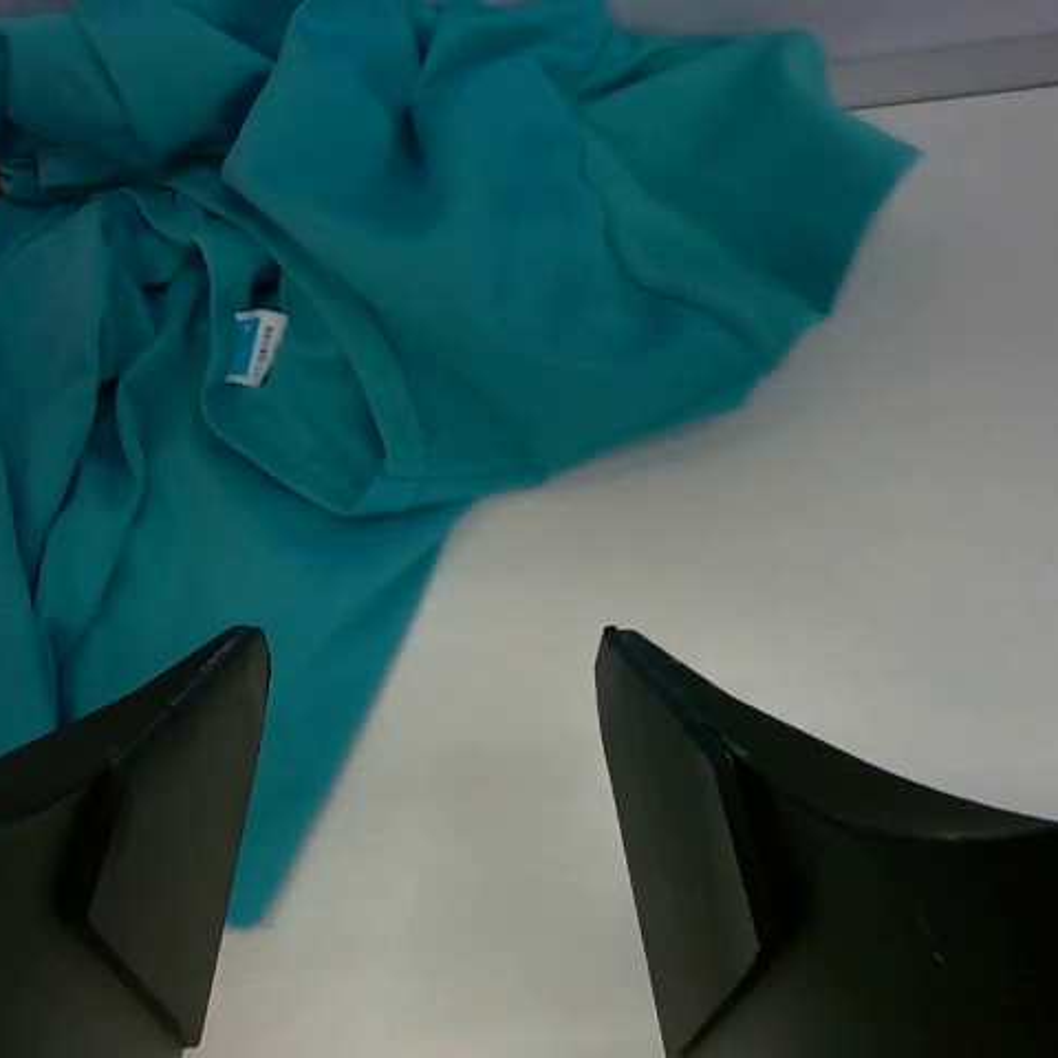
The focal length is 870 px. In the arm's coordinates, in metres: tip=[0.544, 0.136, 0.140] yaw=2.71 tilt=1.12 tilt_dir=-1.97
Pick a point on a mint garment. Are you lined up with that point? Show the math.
Mint garment: at (536, 230)
Spot straight below the gripper: (465, 697)
Error right in the image ≈ 0.025 m
Error up in the image ≈ 0.139 m
Image right, in the arm's axes = (cos(yaw), sin(yaw)) = (cos(2.71), sin(2.71)) = (-0.908, 0.418)
Image up, in the arm's axes = (-sin(yaw), cos(yaw)) = (-0.418, -0.908)
Move = error right * image right + error up * image up = 0.025 * (-0.908, 0.418) + 0.139 * (-0.418, -0.908) = (-0.081, -0.116) m
Target = tip + move = (0.544, 0.136) + (-0.081, -0.116) = (0.463, 0.020) m
Length of the move = sqrt((-0.081)^2 + (-0.116)^2) = 0.141 m
Lined up (within 0.02 m)? 0.141 >= 0.02, so no
